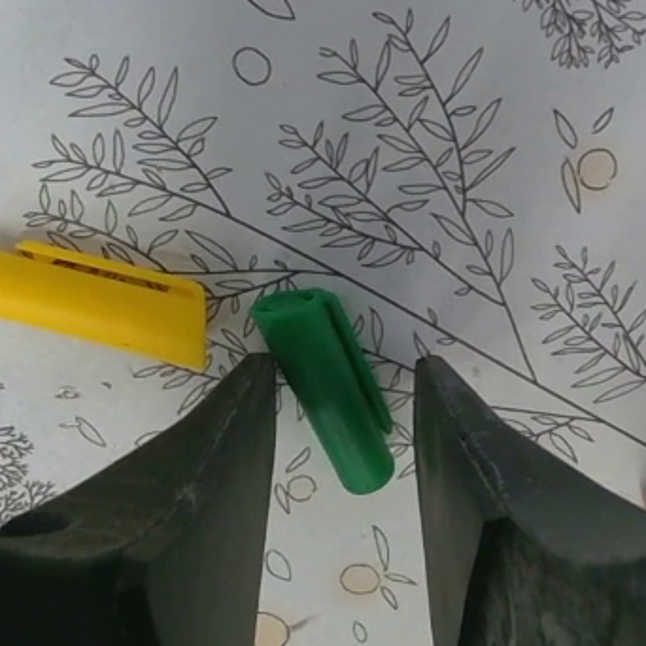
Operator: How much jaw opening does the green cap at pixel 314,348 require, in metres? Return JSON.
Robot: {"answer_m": 0.014}
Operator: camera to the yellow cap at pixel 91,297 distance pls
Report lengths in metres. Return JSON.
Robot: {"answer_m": 0.137}
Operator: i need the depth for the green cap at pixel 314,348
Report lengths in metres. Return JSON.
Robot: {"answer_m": 0.145}
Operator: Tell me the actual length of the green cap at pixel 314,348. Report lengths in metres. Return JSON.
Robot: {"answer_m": 0.041}
